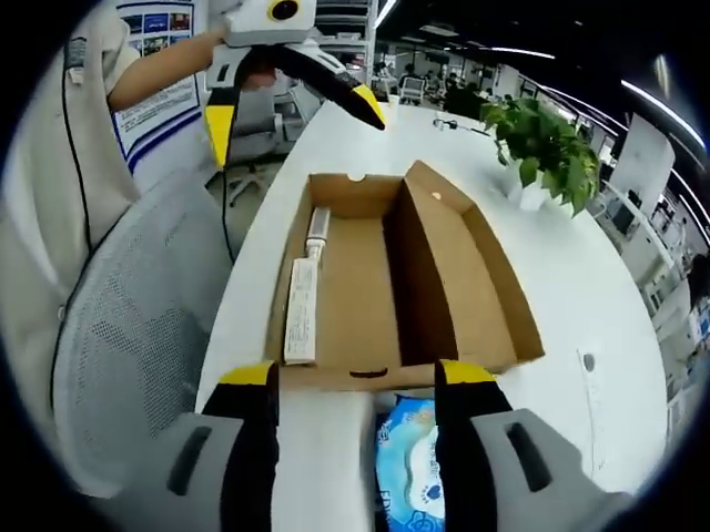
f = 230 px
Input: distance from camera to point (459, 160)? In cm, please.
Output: 66.6
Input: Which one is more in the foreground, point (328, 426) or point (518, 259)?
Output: point (328, 426)
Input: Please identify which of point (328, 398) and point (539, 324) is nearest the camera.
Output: point (328, 398)
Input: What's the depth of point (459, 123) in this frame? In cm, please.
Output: 109.6
